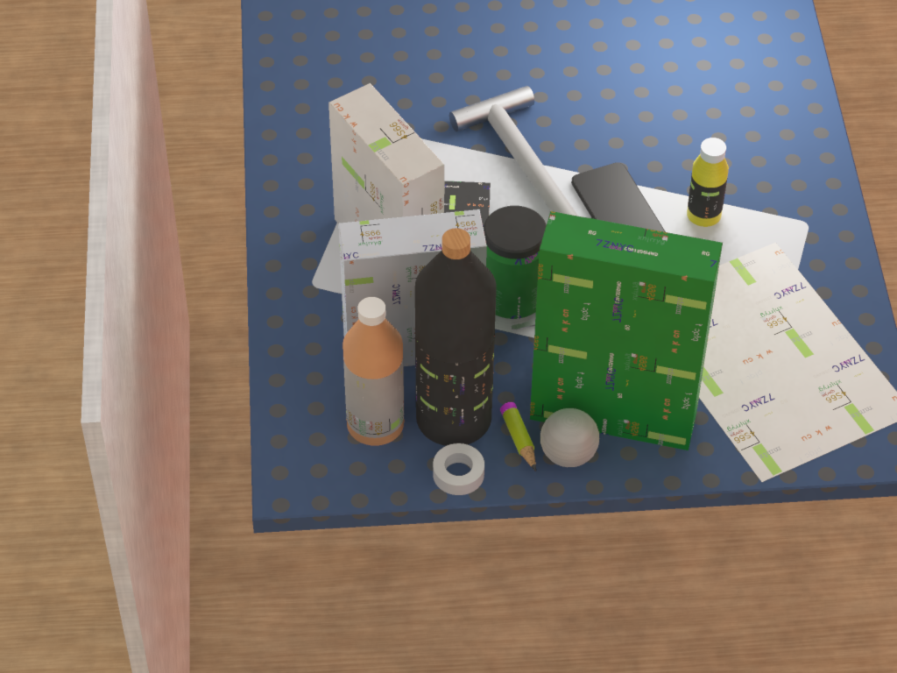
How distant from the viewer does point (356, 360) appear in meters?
2.451

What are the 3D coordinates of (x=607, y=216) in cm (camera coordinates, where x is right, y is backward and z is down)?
(19.7, -277.4, -14.8)

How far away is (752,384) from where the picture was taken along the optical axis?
8.599 feet

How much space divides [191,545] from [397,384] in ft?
3.743

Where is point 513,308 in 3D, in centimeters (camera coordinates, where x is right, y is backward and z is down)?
(7.8, -265.7, -3.4)

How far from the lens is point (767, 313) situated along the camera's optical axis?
2689 mm

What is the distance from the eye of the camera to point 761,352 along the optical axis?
265.1 centimetres

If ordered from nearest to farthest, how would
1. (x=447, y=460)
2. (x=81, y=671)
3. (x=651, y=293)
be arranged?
(x=651, y=293), (x=447, y=460), (x=81, y=671)

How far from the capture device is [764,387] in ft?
8.589

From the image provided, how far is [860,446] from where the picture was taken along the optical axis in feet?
8.419

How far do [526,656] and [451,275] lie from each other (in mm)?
1201

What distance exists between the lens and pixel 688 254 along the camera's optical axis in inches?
92.47

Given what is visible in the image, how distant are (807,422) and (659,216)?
353mm

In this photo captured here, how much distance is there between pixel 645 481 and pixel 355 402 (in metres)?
0.341

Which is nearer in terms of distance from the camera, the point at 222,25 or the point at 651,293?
the point at 651,293

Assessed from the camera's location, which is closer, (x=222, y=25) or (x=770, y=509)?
(x=770, y=509)

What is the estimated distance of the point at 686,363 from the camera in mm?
2440
